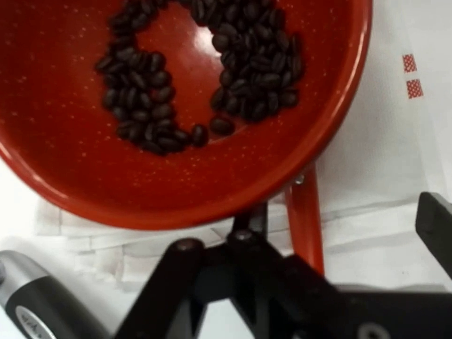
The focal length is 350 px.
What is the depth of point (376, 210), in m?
0.189
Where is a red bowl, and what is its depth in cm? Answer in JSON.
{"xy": [94, 184], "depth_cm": 15.7}
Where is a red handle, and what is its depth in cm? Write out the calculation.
Location: (305, 216)
Endpoints: (289, 222), (320, 219)
Apparent size = sqrt((320 - 289)^2 + (222 - 219)^2) = 31 px
True size: about 1.6 cm
Distance = focal length * true size / apparent size = 350 * 1.6 / 31 = 18.1 cm
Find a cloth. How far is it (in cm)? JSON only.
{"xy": [372, 160], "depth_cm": 19.0}
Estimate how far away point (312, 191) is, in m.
0.178
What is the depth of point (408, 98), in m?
0.192
